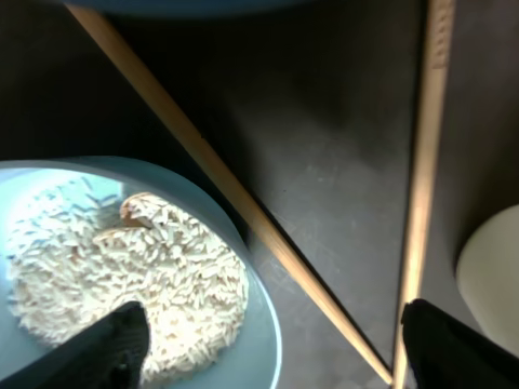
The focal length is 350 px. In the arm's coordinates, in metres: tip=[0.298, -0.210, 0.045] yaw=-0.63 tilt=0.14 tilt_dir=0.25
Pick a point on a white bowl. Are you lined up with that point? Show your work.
White bowl: pixel (248, 292)
Going straight down, the gripper lands at: (260, 237)
Gap right in the picture ≈ -0.006 m
Gap up in the picture ≈ -0.024 m
Picture right, in the arm's axes = (cos(yaw), sin(yaw)) = (cos(-0.63), sin(-0.63)) = (0.808, -0.589)
Picture up, in the arm's axes = (-sin(yaw), cos(yaw)) = (0.589, 0.808)
Move = gap right × picture right + gap up × picture up = -0.006 × (0.808, -0.589) + (-0.024) × (0.589, 0.808) = (-0.019, -0.016) m
New position = tip + move = (0.298, -0.210) + (-0.019, -0.016) = (0.279, -0.226) m
Length of the move = √((-0.019)² + (-0.016)²) = 0.025 m
Lined up (within 0.02 m)? 0.025 ≥ 0.02, so no
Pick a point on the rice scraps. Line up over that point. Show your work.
Rice scraps: pixel (130, 269)
Going straight down, the gripper lands at: (260, 237)
Gap right in the picture ≈ -0.053 m
Gap up in the picture ≈ -0.012 m
Picture right, in the arm's axes = (cos(yaw), sin(yaw)) = (cos(-0.63), sin(-0.63)) = (0.808, -0.589)
Picture up, in the arm's axes = (-sin(yaw), cos(yaw)) = (0.589, 0.808)
Move = gap right × picture right + gap up × picture up = -0.053 × (0.808, -0.589) + (-0.012) × (0.589, 0.808) = (-0.050, 0.022) m
New position = tip + move = (0.298, -0.210) + (-0.050, 0.022) = (0.248, -0.188) m
Length of the move = √((-0.050)² + 0.022²) = 0.055 m
Already lined up (within 0.02 m)? 0.055 ≥ 0.02, so no
